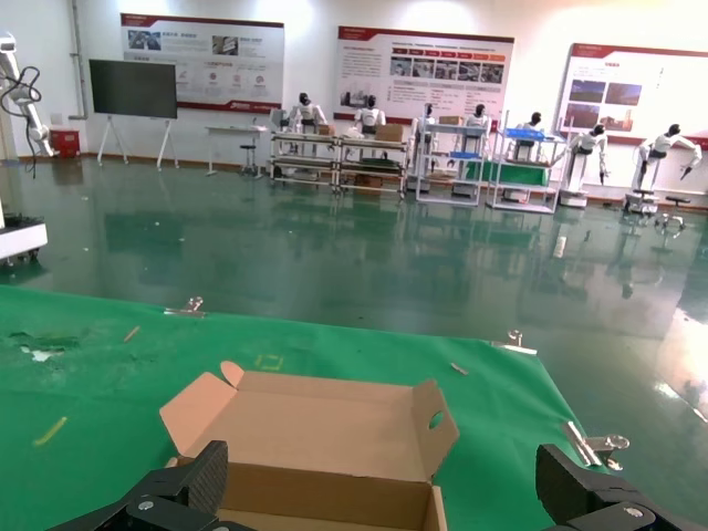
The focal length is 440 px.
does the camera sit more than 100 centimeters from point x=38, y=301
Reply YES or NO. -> NO
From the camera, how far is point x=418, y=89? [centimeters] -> approx. 606.2 centimeters
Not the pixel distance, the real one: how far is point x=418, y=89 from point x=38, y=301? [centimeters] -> approx. 605.7 centimeters
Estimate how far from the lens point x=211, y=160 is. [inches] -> approx. 254.7 inches
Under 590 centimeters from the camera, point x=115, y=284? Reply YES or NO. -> YES
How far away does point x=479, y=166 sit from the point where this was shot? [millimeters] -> approx. 5905 millimeters
